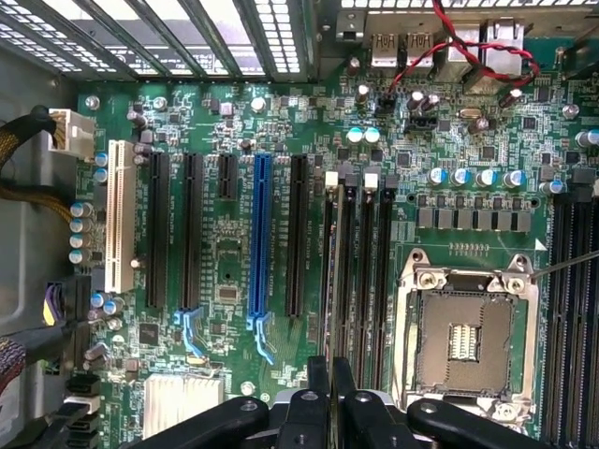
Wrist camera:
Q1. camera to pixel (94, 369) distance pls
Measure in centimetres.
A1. ~22.3 cm

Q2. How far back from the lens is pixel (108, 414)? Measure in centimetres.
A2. ~22.4 cm

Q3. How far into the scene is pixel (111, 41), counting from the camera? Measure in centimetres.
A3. ~17.2 cm

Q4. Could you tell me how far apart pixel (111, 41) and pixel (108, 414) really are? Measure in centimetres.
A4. ~21.1 cm

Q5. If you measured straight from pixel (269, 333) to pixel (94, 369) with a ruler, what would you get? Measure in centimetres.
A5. ~11.0 cm

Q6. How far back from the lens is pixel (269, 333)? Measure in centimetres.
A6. ~21.5 cm

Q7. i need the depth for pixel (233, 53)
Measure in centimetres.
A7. ~18.2 cm

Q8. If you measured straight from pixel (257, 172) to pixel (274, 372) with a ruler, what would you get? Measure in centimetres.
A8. ~11.7 cm

